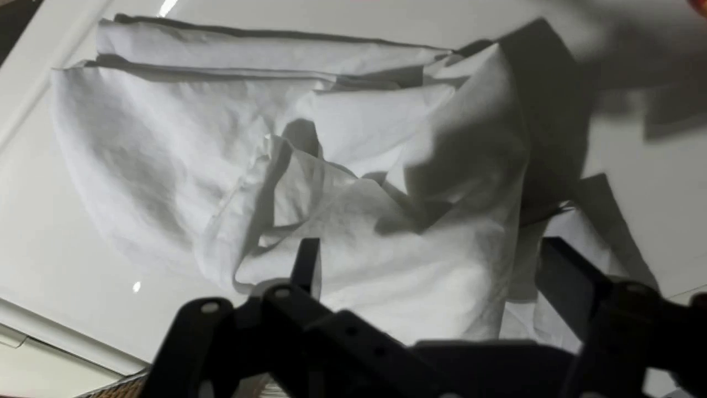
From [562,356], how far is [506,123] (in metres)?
0.124

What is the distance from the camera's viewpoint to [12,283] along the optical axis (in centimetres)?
35.5

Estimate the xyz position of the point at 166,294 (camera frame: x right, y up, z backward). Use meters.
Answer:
(-0.164, -0.080, -0.351)

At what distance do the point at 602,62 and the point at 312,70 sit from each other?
162 millimetres

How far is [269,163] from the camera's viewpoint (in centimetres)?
21.8

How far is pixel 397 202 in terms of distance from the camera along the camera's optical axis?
21.4cm

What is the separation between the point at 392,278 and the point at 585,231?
5.72 inches

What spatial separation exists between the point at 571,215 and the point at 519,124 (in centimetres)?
11.0

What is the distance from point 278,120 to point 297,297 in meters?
0.148

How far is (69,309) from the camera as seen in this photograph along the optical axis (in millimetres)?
375

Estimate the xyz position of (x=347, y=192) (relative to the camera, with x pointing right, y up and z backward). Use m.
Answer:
(-0.005, 0.005, -0.229)

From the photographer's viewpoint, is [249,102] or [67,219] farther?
[67,219]

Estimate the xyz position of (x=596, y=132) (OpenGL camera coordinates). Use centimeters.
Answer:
(14.8, 4.3, -25.0)

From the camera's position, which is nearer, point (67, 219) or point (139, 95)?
point (139, 95)

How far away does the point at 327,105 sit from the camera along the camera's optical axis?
0.730ft

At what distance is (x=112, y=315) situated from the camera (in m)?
0.377

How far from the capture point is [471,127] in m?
0.187

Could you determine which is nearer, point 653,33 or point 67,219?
point 653,33

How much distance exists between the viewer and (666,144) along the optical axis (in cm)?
25.3

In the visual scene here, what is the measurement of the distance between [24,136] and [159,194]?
0.366 feet

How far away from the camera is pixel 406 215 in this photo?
20.0 cm
